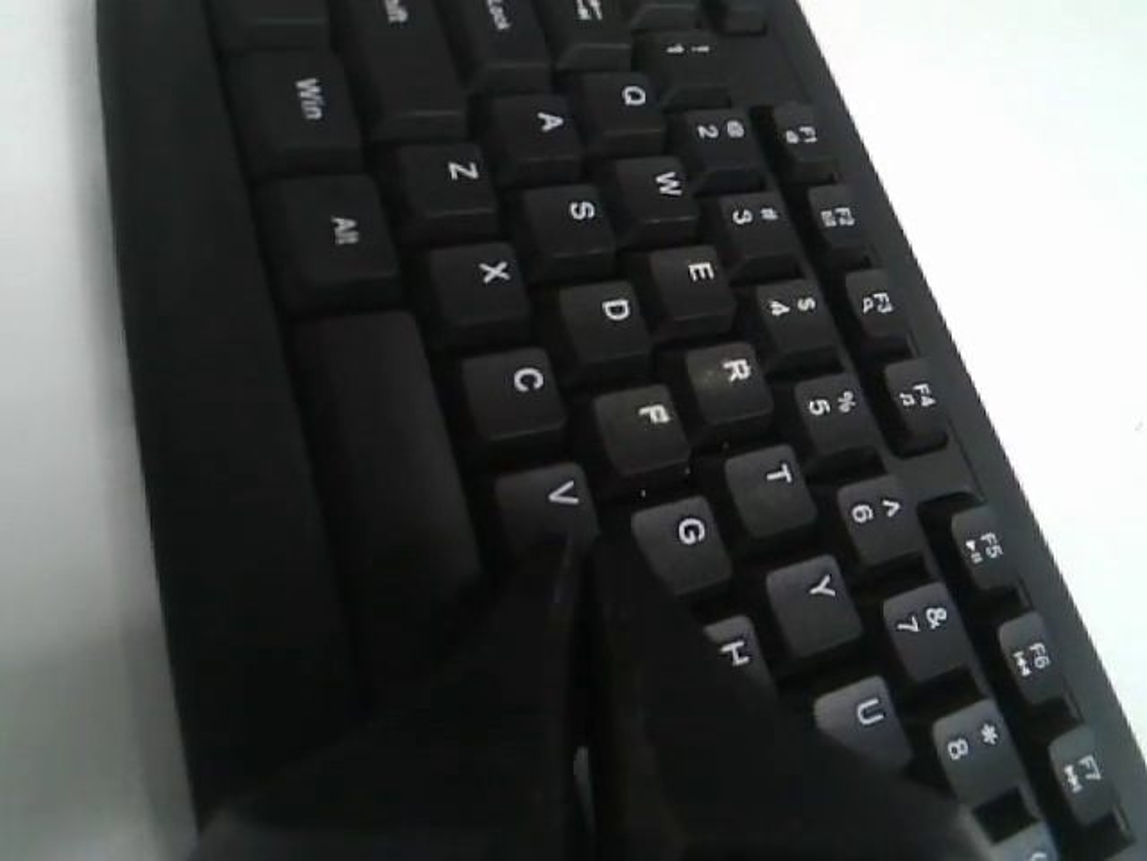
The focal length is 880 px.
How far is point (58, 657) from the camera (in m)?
0.115
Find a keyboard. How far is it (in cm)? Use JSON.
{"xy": [488, 277], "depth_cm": 13.9}
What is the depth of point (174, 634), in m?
0.115
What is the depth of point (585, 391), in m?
0.140
